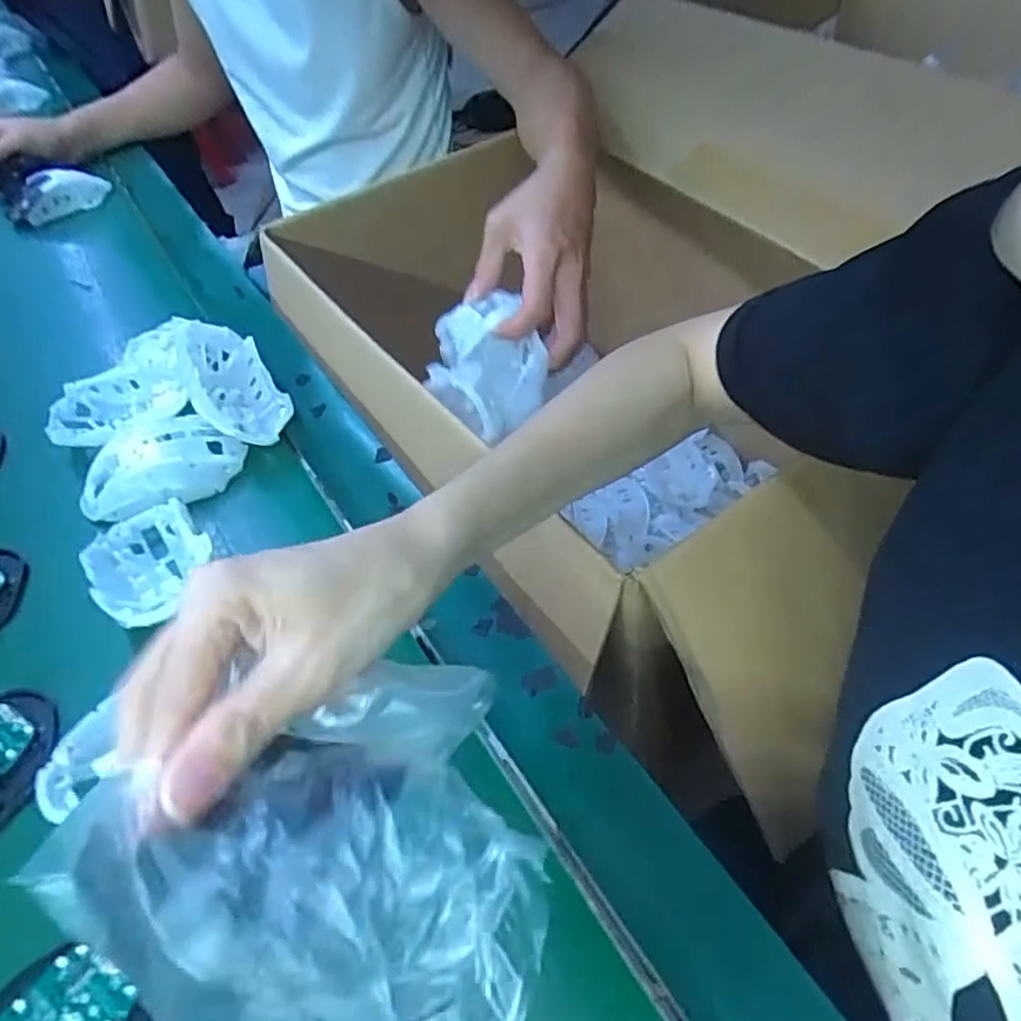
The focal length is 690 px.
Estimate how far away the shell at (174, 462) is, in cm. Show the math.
Edge pixels: (82, 490), (248, 447)
Physical size ≈ 11.9 cm
Size in the image = √((248 − 82)² + (490 − 447)²) = 171 px
Distance = focal length × physical size ÷ size in the image = 690 × 11.9 ÷ 171 = 48.0 cm
